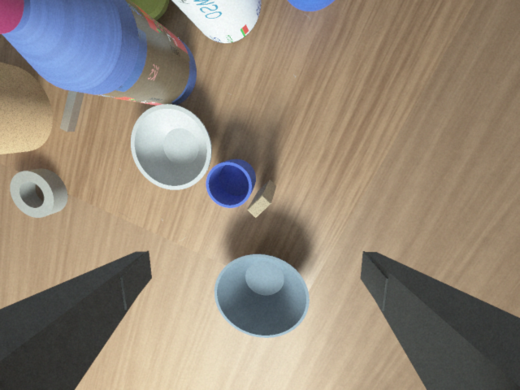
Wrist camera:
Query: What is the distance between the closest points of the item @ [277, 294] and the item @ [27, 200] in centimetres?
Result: 21.2 centimetres.
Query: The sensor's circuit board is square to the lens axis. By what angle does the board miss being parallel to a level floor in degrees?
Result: 16°.
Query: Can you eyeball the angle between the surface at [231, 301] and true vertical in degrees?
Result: 33°.
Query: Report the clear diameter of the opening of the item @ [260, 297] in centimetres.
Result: 9.5 centimetres.
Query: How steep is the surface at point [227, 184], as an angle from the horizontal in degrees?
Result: 1°.
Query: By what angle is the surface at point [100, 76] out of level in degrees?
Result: 59°.
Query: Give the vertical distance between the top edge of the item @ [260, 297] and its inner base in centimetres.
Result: 3.7 centimetres.
